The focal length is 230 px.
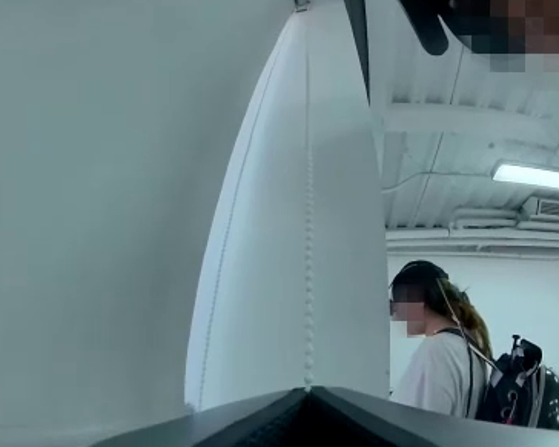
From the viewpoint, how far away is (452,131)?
1386 millimetres

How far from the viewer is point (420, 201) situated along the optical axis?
2.28 metres

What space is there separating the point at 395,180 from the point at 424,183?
300mm

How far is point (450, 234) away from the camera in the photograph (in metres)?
2.04

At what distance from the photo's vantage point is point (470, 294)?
2.04 metres

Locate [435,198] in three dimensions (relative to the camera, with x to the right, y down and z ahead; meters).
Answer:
(1.622, -0.321, 2.170)

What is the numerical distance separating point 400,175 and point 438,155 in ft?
1.30

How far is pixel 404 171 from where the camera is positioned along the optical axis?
1977 millimetres

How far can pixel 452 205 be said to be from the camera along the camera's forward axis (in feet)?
7.16

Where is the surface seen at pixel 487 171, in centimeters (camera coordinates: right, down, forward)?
(186.2, -57.8, 168.1)

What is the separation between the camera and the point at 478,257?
2.22m

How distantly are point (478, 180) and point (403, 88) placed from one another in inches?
49.03

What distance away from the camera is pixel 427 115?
4.557 feet

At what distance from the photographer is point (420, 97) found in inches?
54.36

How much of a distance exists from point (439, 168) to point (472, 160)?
29.4 cm

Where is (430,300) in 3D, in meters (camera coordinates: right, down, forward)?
(0.412, 0.195, 0.527)
